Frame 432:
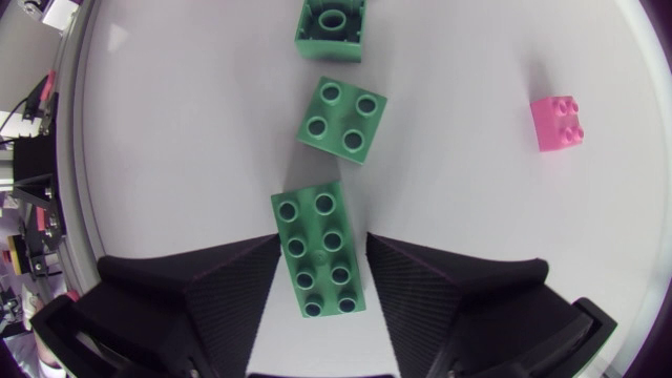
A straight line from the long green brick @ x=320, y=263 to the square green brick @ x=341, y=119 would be 0.062 m long.
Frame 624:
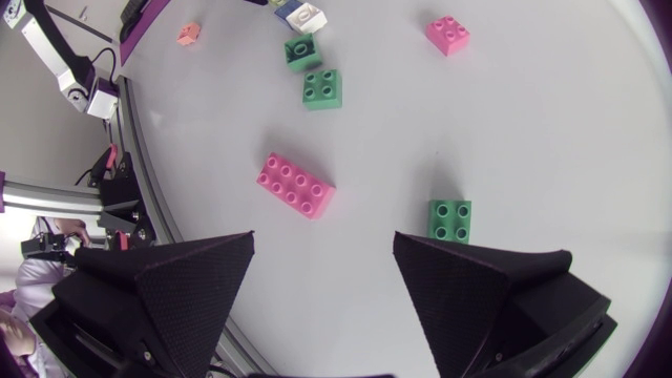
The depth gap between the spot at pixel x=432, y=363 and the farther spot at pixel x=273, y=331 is 0.050 m.
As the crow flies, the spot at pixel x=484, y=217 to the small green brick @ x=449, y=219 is 0.041 m.
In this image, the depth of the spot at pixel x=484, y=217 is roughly 0.163 m.
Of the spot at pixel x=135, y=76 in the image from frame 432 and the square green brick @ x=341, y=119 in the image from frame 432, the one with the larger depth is the spot at pixel x=135, y=76 in the image from frame 432.
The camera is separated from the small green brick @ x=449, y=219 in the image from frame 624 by 0.155 m.
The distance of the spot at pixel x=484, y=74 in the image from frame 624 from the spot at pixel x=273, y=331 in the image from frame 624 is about 0.328 m.
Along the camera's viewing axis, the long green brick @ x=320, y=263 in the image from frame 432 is 0.099 m out.
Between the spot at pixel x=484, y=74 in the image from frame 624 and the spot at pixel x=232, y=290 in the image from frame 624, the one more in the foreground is the spot at pixel x=232, y=290 in the image from frame 624.
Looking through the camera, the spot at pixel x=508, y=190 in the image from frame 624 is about 0.158 m away.
